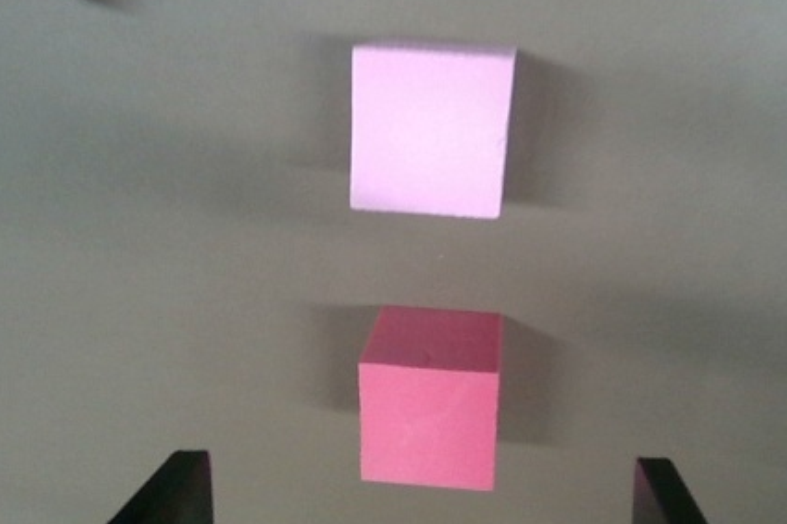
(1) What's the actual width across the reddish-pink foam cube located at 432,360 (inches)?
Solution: Around 2.3 inches.
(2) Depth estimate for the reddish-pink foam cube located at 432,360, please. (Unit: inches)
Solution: Around 12.2 inches.
